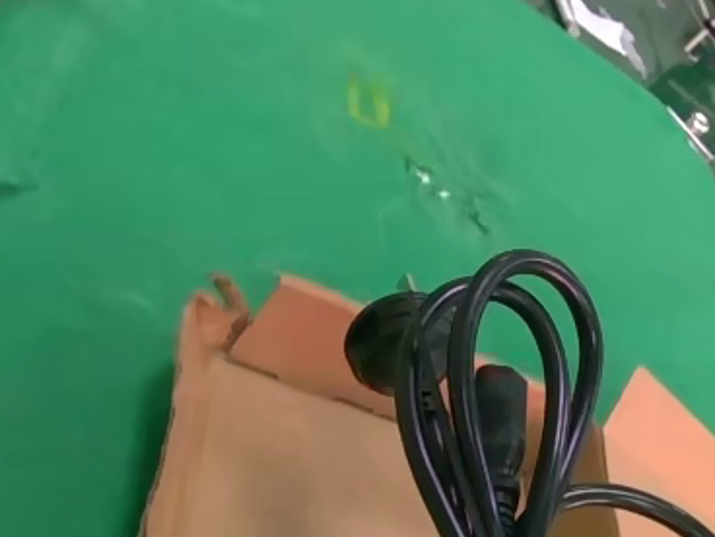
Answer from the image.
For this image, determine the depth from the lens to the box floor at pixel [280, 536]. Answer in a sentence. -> The box floor at pixel [280, 536] is at a depth of 29.6 cm.
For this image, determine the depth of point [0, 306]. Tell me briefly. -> Point [0, 306] is at a depth of 29.4 cm.
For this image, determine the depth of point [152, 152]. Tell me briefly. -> Point [152, 152] is at a depth of 37.8 cm.
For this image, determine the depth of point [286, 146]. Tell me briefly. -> Point [286, 146] is at a depth of 43.6 cm.
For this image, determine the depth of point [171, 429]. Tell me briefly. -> Point [171, 429] is at a depth of 25.7 cm.
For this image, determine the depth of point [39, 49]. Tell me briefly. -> Point [39, 49] is at a depth of 35.3 cm.
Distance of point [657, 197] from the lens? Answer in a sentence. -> Relative to the camera, point [657, 197] sits at a depth of 68.4 cm.
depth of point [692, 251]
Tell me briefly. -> Point [692, 251] has a depth from the camera of 66.4 cm.
